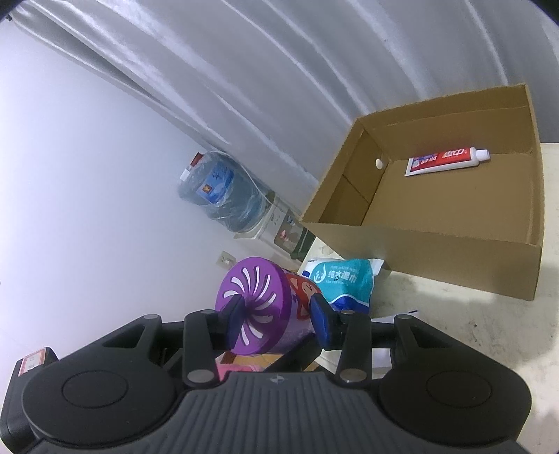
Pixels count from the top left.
(1) Is the gap between the camera and the spot at (156, 160) smaller than 200 cm? Reply YES or NO.
Solution: YES
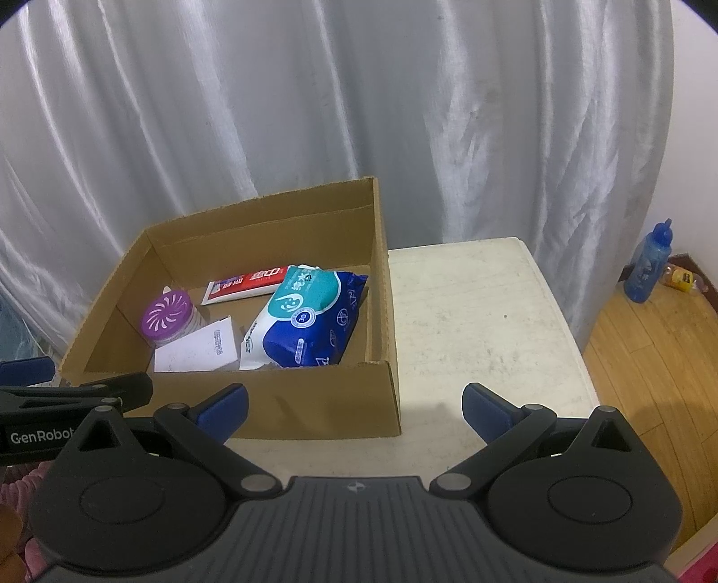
(2) Is the gap between the camera and the spot at (268, 329) smaller than 10 cm? Reply YES or NO.
Solution: NO
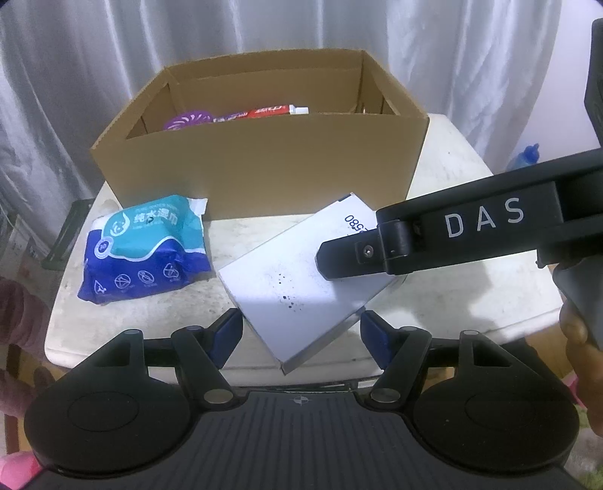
(3) Is the gap between the camera and the spot at (88, 253) smaller than 9 cm? Reply YES or NO.
Solution: NO
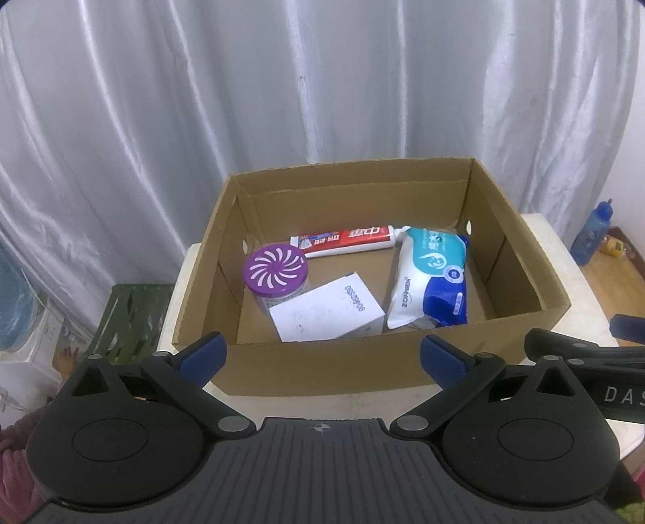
(4) Is the gap between the camera and the spot at (215, 293) smaller than 41 cm? Reply YES or NO.
Solution: YES
